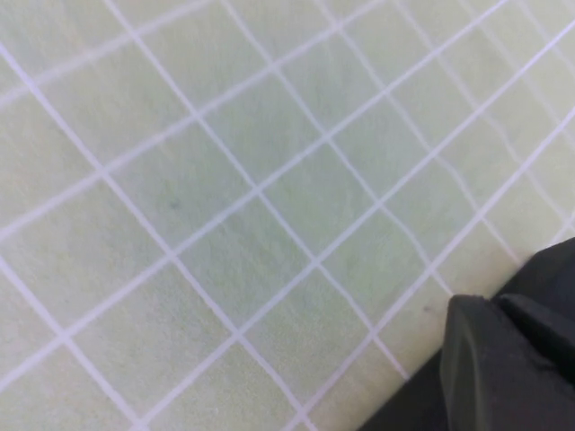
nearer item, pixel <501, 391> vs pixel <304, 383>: Pixel <501, 391>
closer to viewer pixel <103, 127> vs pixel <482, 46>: Pixel <103, 127>
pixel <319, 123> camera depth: 26 centimeters
